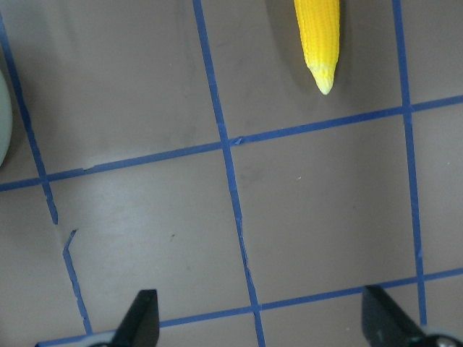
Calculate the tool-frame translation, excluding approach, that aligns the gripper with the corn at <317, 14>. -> To line the gripper up with the corn at <317, 14> in its own frame, it should move 0.077 meters right and 0.209 meters up.
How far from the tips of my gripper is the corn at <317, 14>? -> Measured at the fingertips, my distance to the corn at <317, 14> is 0.317 meters.
